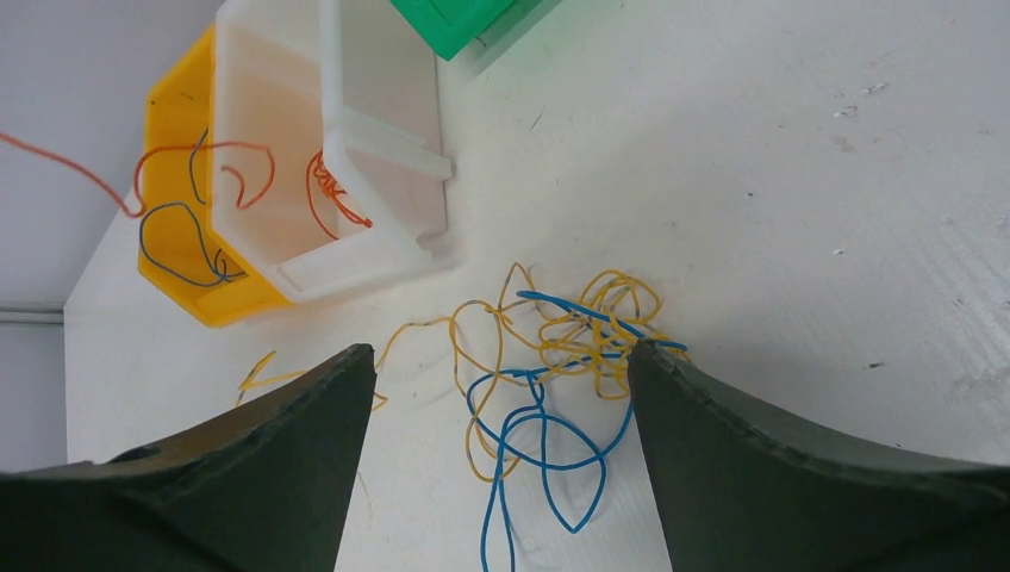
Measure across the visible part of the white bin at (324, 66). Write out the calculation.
True span ≈ 13.2 cm
Edge pixels: (216, 151), (440, 151)
Span in the image = 440 - 216 = 224 px
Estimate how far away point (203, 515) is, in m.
0.07
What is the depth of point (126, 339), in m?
0.59
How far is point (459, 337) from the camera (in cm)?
27.2
